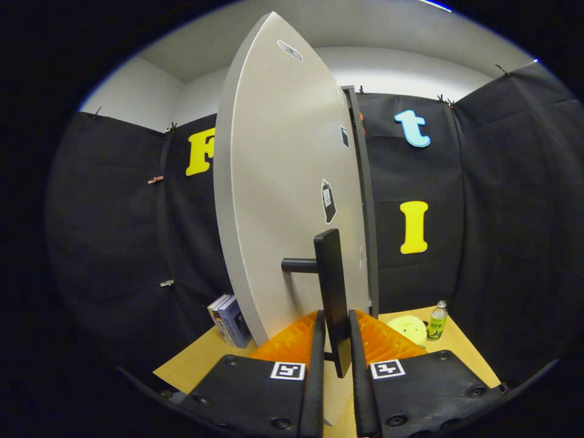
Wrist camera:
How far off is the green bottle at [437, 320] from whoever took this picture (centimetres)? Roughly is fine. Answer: 43 centimetres
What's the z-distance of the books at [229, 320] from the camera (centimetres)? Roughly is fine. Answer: 59 centimetres
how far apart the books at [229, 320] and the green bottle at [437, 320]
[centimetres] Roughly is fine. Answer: 70 centimetres
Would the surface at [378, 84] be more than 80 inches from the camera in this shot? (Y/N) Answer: N
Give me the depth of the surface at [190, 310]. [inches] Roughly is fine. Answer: 39 inches
